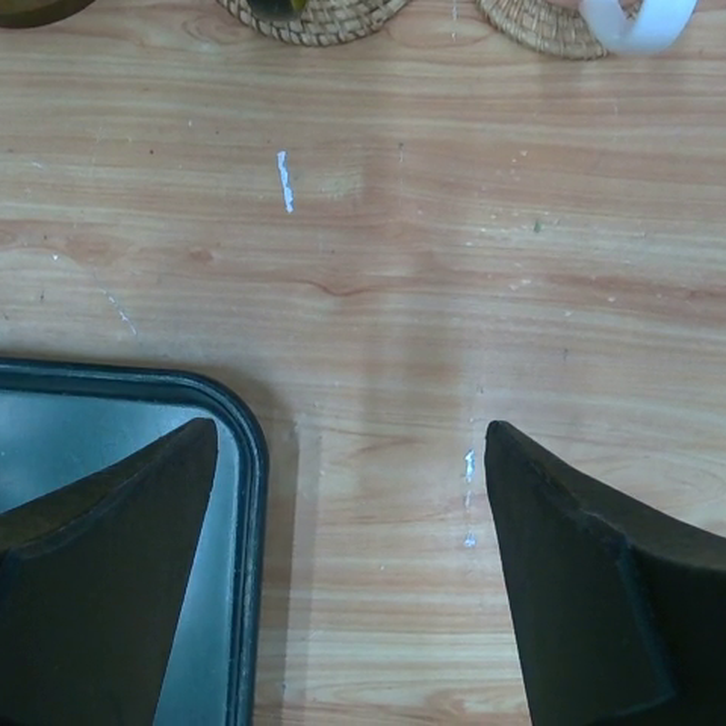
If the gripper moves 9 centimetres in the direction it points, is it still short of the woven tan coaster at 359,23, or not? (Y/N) Y.
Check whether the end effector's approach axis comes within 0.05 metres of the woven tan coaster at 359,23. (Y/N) Y.
